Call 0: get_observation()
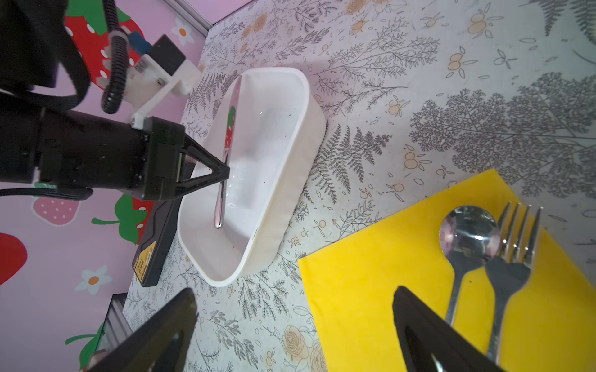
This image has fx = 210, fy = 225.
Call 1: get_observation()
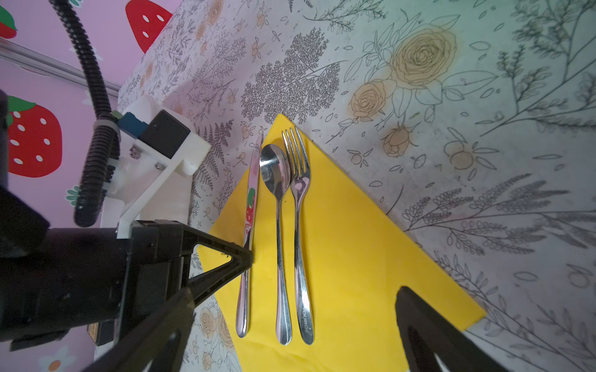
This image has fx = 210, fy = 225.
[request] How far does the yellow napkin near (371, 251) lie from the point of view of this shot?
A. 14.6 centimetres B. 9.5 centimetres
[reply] A. 14.6 centimetres
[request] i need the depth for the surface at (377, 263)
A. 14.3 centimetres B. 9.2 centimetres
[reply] A. 14.3 centimetres
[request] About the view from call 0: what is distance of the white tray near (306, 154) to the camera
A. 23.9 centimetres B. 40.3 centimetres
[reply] A. 23.9 centimetres
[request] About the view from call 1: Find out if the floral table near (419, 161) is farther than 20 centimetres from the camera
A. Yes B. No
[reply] B. No
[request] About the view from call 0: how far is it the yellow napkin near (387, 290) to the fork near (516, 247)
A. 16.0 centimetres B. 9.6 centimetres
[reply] B. 9.6 centimetres
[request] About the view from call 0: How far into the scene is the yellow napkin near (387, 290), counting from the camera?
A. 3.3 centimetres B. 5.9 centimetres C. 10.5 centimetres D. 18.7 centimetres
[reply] D. 18.7 centimetres
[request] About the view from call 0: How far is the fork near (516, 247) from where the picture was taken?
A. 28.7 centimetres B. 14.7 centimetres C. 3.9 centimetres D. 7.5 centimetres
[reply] B. 14.7 centimetres
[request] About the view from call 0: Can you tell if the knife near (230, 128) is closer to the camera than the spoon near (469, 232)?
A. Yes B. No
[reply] B. No
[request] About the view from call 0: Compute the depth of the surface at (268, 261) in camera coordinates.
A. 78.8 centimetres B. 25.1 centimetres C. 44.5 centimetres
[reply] B. 25.1 centimetres
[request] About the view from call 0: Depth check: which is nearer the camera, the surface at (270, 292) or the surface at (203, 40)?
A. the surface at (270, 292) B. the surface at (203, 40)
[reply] A. the surface at (270, 292)
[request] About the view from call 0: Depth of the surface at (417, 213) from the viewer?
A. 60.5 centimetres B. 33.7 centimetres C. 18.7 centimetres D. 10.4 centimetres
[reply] C. 18.7 centimetres
